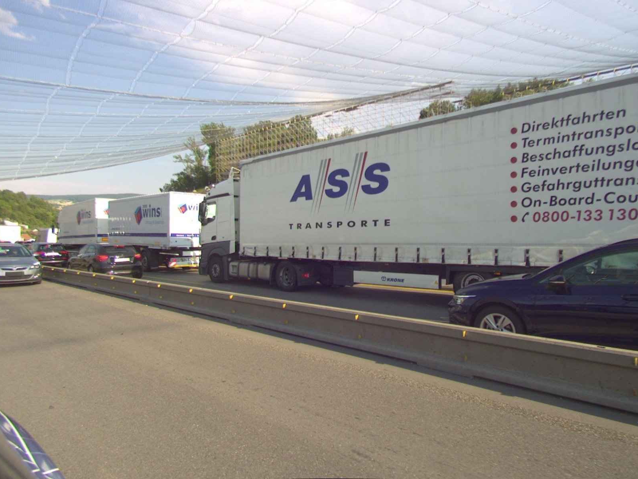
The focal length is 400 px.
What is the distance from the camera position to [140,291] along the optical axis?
10.3 meters

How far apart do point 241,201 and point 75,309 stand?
5.67m

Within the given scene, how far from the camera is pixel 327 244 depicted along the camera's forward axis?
34.4 feet

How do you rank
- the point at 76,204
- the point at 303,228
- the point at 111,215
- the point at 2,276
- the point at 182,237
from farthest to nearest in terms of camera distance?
the point at 76,204 > the point at 111,215 > the point at 182,237 > the point at 2,276 > the point at 303,228

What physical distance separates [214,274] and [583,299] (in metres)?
11.9

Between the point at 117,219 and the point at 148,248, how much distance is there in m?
4.14

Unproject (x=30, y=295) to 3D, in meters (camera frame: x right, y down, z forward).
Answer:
(-8.25, 1.55, 11.70)

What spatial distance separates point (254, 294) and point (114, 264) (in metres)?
6.57

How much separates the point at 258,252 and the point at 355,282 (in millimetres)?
3823

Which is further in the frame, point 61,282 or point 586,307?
point 61,282

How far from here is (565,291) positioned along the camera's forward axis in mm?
4514

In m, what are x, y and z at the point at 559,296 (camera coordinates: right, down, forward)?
(2.76, 0.64, 4.47)

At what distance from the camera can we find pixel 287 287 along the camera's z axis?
11622 mm

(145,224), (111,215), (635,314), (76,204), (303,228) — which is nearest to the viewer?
(635,314)

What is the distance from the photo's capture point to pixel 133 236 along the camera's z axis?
66.8 ft

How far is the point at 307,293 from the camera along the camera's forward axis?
1144cm

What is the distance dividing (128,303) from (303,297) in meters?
4.25

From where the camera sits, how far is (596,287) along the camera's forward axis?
425 cm

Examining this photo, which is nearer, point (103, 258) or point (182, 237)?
point (103, 258)

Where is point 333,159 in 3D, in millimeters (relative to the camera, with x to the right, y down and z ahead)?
(398, -2027, 10381)

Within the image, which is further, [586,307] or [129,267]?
[129,267]

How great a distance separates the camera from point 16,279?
1446 centimetres

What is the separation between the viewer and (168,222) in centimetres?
1774
